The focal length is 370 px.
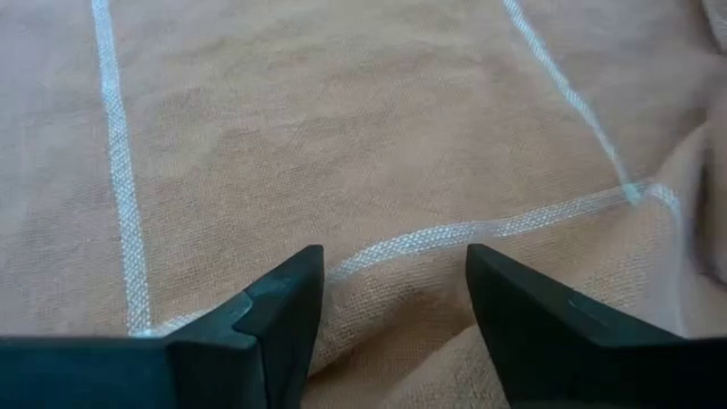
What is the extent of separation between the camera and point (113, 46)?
143mm

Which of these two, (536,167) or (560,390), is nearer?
(560,390)

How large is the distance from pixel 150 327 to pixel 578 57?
188 mm

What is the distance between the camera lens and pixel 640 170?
0.435 ft

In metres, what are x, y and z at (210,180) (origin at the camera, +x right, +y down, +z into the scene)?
(-0.052, -0.009, 0.124)

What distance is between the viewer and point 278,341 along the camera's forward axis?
0.066m

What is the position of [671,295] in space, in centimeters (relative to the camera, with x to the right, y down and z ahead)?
(9.1, 2.6, 10.8)

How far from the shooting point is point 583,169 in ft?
0.431

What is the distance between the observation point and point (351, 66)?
0.485 ft

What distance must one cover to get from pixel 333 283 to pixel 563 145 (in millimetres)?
98

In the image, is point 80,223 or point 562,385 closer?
point 562,385

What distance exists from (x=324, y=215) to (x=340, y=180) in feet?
0.045

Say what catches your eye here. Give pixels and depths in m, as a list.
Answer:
- towel (340,135): 0.131 m

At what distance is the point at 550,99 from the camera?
0.145 meters

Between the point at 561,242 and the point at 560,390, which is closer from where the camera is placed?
the point at 560,390

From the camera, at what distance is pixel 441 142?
13.2 cm

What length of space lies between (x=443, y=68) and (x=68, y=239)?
14.5 centimetres

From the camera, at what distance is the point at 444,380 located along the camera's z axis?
0.099 meters
